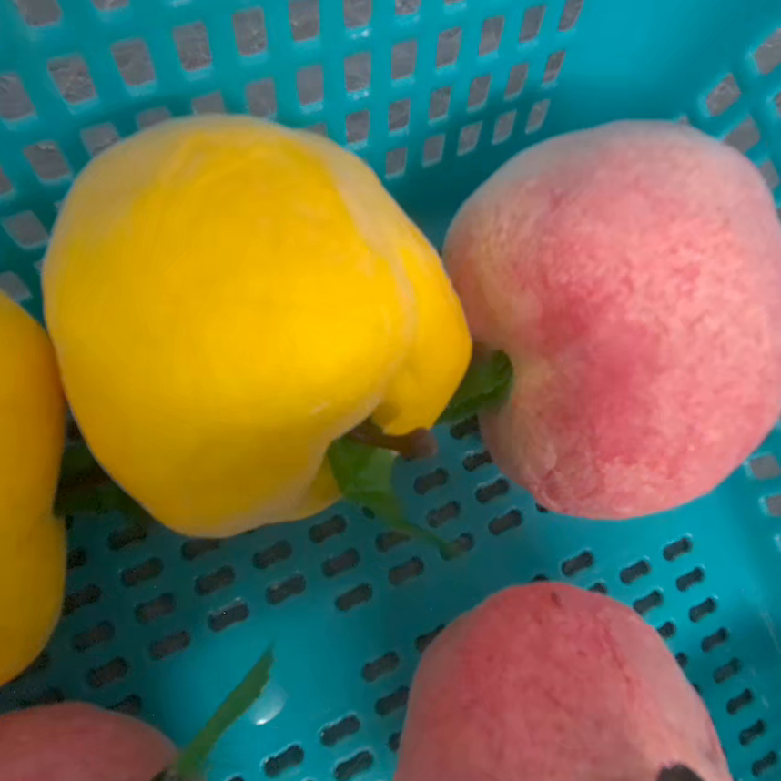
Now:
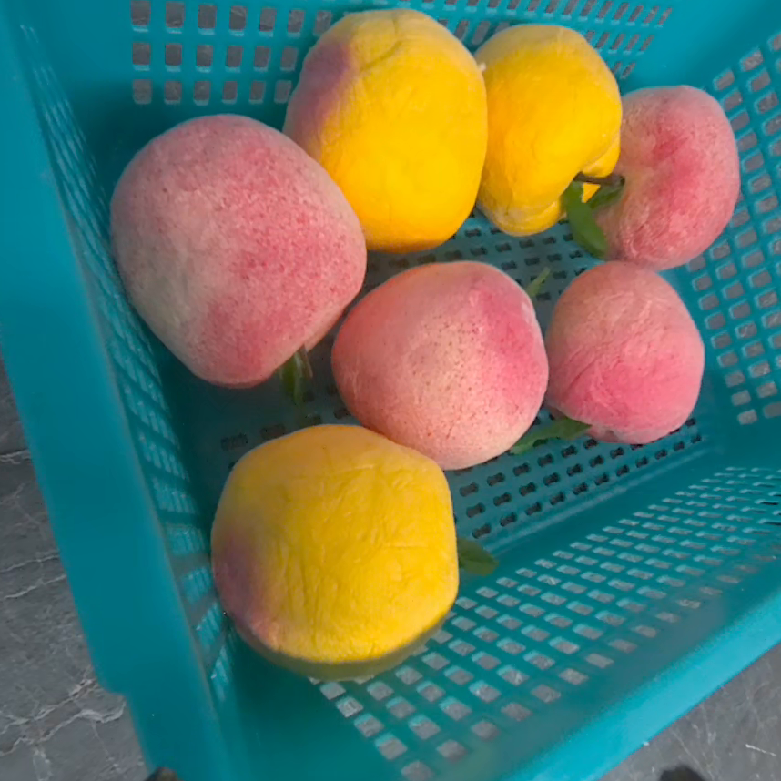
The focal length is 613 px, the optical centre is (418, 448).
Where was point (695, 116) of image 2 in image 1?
[633, 236]
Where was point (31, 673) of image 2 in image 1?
out of view
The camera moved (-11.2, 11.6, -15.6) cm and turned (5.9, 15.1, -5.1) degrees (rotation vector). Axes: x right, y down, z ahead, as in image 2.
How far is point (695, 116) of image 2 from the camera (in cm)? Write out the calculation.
Same point in image 1: (633, 236)
Lens distortion: small, but non-square pixels can throw off triangulation
Depth by eye ≈ 26.9 cm
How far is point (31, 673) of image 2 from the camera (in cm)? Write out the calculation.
Same point in image 1: out of view, so can't triangulate
Depth by eye ≈ 19.1 cm
